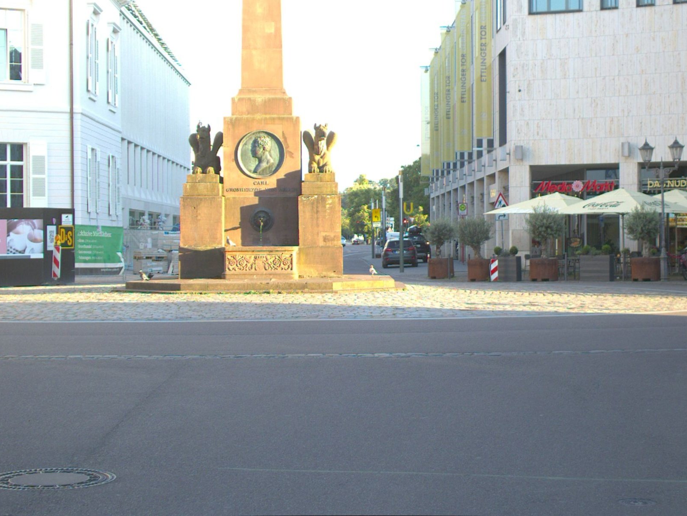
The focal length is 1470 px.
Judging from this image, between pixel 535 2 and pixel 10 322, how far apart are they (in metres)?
39.3

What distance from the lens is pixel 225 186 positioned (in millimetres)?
32692

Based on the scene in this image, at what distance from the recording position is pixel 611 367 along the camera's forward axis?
16.2 m

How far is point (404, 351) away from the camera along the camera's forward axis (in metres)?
18.3

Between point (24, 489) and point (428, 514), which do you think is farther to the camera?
point (24, 489)

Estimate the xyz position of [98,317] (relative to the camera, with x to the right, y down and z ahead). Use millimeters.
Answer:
(-4044, 971, 24336)

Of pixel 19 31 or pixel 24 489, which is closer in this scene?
pixel 24 489

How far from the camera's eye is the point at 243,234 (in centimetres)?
3311

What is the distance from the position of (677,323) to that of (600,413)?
11588 millimetres

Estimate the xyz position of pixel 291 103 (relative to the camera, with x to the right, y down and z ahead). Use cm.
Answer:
(-118, -347, 3325)

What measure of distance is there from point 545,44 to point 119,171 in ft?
65.1

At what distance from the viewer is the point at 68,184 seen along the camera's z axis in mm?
59017

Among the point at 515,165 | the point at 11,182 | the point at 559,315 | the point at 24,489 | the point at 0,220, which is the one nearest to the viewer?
the point at 24,489

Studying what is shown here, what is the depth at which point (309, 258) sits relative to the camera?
32.3 metres

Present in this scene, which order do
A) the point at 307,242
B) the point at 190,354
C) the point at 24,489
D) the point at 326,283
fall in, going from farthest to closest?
the point at 307,242 > the point at 326,283 > the point at 190,354 > the point at 24,489

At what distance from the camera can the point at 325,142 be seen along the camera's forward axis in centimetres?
3375

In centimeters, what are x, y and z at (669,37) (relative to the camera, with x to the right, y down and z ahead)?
(1258, -846, 5674)

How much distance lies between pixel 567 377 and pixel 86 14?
154ft

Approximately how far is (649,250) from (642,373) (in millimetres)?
42561

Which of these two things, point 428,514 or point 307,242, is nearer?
point 428,514

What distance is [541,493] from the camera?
28.1ft

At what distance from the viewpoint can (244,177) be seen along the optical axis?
3311 centimetres

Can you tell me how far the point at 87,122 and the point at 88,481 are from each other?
170ft
